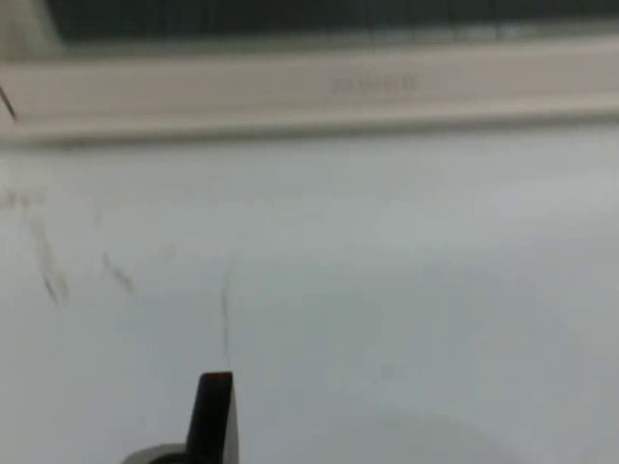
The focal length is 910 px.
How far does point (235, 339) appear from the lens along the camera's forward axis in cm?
49.2

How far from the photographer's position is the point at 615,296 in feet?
1.659

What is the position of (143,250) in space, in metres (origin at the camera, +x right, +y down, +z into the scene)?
(-0.097, 0.011, 0.528)

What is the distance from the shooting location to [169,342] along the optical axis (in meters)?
0.492

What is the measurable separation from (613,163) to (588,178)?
0.020 metres

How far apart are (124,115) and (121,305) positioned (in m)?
0.112

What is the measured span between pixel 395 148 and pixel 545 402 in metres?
0.181

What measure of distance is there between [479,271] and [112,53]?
24.0 cm

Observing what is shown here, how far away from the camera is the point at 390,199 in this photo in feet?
1.780

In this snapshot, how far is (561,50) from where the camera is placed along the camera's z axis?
0.524m

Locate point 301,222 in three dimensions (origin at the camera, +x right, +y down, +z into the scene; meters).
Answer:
(-0.004, -0.006, 0.536)

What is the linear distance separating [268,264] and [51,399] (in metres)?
0.141

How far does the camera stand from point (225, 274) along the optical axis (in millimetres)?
519

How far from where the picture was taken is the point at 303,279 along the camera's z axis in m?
0.516

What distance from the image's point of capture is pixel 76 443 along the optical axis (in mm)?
459

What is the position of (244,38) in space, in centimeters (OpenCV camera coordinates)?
(-3.8, -11.2, 53.4)

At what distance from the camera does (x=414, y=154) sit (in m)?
0.560

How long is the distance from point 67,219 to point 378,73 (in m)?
0.201
